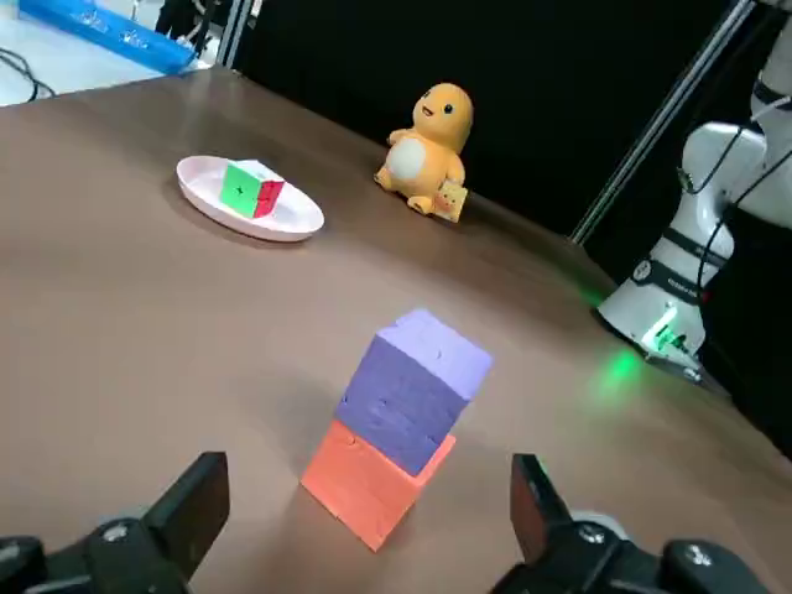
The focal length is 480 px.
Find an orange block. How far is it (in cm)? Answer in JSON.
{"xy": [365, 477], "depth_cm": 27.6}
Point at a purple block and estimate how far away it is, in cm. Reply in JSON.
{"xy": [415, 378], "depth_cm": 24.8}
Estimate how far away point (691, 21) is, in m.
1.249
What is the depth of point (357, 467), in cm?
27.7
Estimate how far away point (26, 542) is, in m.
0.094
